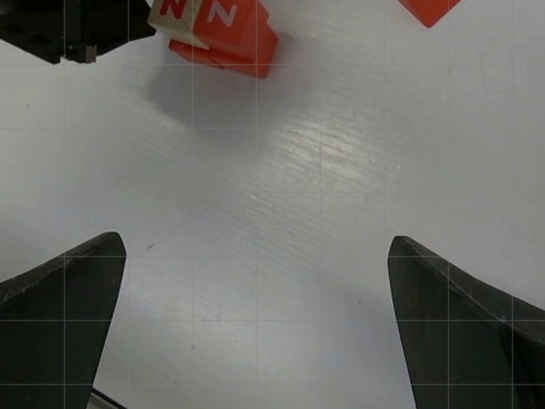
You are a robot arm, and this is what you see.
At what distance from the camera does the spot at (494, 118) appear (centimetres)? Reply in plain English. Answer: Looks like 28.8 centimetres.
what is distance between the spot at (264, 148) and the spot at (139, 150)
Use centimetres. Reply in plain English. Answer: About 9.2 centimetres.
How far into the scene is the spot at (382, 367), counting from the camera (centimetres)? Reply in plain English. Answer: Roughly 30.4 centimetres from the viewpoint.
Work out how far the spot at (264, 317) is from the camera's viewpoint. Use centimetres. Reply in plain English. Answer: The camera is 32.4 centimetres from the spot at (264, 317).
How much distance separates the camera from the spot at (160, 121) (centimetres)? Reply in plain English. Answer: 34.7 centimetres.
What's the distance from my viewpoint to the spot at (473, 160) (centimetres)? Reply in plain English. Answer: It's about 29.1 centimetres away.
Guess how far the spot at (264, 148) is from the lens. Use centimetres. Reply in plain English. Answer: Close to 32.6 centimetres.
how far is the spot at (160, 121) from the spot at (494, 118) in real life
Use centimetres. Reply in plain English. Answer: They're about 21.4 centimetres apart.
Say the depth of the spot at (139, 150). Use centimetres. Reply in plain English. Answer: 35.1 centimetres or so.
